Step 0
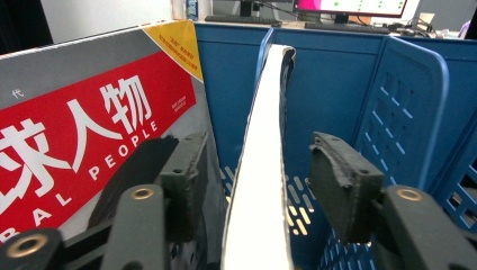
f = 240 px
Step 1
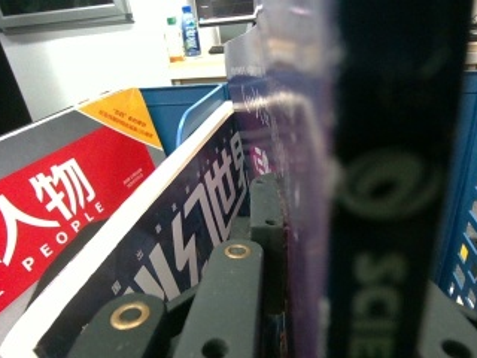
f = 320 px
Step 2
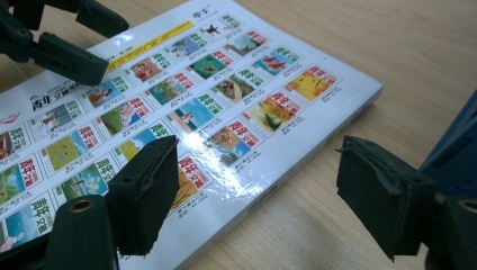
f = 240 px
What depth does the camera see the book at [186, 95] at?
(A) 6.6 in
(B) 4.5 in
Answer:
(A)
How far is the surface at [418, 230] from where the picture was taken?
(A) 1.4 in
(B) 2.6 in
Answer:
(B)
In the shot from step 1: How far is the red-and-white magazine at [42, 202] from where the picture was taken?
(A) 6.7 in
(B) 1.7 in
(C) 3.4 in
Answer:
(A)
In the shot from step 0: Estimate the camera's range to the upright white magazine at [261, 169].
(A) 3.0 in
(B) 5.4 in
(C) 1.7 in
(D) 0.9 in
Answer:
(C)
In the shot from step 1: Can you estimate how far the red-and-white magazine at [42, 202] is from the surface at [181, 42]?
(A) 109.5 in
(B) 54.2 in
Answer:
(B)
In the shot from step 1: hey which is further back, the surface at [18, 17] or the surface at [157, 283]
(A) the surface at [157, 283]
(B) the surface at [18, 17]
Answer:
(B)
